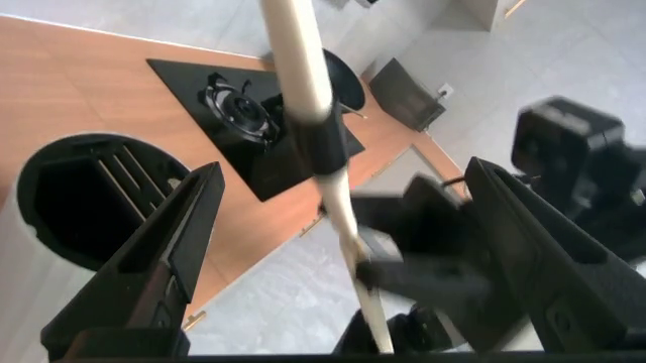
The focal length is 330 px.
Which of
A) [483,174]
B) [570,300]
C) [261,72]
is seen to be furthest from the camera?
[261,72]

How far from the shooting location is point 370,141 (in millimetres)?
1346

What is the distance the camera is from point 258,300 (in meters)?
1.533

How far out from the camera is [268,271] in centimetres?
164.7

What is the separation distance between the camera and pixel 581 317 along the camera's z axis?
0.227 ft

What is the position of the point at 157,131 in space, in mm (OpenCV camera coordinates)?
(-289, -91, 576)

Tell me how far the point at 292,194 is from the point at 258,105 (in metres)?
0.252

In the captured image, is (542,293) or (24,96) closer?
(542,293)

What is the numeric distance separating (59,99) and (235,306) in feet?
3.745

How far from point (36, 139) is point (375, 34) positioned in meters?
1.448

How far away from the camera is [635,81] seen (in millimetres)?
1616

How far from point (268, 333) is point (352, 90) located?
112.8cm

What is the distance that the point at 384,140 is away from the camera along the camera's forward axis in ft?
4.841

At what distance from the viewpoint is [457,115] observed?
199.5cm

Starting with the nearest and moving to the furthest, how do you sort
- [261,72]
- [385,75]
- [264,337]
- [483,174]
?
[483,174]
[261,72]
[264,337]
[385,75]

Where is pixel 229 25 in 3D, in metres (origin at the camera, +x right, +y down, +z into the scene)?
(-0.238, -0.408, 0.846)

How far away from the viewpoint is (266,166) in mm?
710

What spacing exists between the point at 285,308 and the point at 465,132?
4.784ft

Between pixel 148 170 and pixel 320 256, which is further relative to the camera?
pixel 320 256

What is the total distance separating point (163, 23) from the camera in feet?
2.328

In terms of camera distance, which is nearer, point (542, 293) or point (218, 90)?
point (542, 293)

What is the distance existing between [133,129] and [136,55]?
216 millimetres

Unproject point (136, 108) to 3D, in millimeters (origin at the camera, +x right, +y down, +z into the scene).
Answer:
(-328, -133, 577)
